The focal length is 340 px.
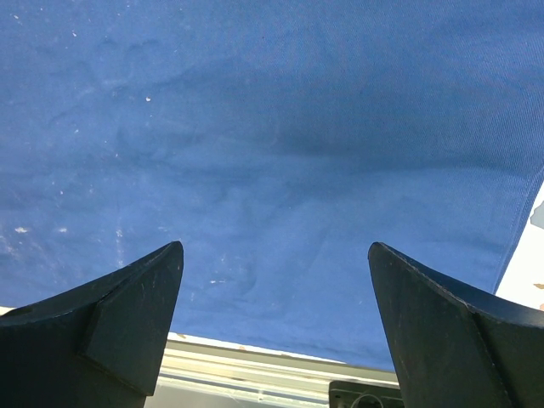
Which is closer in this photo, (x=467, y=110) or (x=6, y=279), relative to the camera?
(x=467, y=110)

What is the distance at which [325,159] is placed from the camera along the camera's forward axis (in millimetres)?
189

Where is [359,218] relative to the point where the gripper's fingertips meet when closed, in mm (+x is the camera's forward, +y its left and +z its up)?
(66, -53, 12)

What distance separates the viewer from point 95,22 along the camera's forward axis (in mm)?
174

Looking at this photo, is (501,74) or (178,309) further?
(178,309)

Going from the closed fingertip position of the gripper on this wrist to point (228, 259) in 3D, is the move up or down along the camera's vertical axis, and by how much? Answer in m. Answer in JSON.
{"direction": "down", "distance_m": 0.022}

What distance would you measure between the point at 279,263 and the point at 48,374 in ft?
0.657

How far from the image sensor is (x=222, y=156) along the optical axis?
20.0 cm

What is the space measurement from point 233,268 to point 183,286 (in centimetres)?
6.1

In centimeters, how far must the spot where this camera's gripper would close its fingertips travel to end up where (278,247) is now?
9.9

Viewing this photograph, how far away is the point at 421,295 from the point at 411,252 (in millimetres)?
139

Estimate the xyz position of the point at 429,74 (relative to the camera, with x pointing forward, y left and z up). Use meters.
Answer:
(0.154, -0.070, 0.063)

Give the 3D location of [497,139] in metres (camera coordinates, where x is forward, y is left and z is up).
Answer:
(0.164, -0.109, 0.034)

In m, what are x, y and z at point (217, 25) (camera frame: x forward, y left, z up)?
(0.162, 0.030, 0.090)

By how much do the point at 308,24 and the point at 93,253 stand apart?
0.869 ft

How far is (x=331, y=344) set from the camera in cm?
29.2

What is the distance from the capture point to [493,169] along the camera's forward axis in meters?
0.175

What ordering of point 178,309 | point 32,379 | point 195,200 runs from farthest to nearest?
point 178,309, point 195,200, point 32,379

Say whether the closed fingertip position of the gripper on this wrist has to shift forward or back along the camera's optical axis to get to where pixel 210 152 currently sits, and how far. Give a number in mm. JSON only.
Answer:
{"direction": "forward", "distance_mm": 51}

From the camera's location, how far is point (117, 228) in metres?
0.270

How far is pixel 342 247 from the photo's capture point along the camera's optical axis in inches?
9.24

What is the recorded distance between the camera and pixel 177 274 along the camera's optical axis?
13.9 centimetres

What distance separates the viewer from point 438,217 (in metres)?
0.202

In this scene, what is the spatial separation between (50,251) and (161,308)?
25.6 cm

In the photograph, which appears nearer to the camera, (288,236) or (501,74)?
(501,74)

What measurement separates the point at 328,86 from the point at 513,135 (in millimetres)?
94

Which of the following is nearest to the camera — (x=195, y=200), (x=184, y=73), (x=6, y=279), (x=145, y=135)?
(x=184, y=73)
